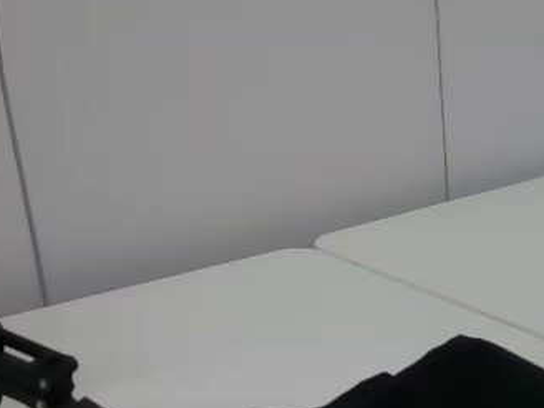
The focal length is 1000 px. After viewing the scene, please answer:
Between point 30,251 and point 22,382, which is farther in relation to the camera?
point 30,251

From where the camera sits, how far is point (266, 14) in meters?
0.87

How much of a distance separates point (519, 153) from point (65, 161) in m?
0.47

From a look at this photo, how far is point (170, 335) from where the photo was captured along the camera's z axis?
0.69m

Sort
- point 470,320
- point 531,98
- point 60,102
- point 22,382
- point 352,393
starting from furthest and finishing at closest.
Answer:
point 531,98
point 60,102
point 470,320
point 352,393
point 22,382

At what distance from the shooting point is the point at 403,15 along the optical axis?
0.93 m

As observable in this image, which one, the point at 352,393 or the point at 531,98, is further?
the point at 531,98

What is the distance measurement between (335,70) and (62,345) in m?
0.37

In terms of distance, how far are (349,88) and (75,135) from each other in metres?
0.25

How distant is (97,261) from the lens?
2.790 ft

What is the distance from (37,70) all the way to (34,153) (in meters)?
0.06

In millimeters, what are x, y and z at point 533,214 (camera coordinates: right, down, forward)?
(235, 9, 886)

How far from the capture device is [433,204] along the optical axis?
995 mm

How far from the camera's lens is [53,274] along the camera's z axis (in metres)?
0.84

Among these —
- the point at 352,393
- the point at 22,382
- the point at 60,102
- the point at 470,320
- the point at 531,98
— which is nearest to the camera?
the point at 22,382

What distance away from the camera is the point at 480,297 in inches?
27.14

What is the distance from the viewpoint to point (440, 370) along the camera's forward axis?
1.839 feet

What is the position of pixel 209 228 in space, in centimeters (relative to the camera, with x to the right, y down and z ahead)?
(-5.4, 2.1, 89.0)

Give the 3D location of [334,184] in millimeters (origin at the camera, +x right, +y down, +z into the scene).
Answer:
(58, -18, 938)

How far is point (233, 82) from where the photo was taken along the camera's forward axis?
2.862ft

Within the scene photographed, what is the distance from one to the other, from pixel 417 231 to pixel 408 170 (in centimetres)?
11.4

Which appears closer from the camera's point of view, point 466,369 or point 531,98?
point 466,369

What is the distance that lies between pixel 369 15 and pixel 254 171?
0.582 ft
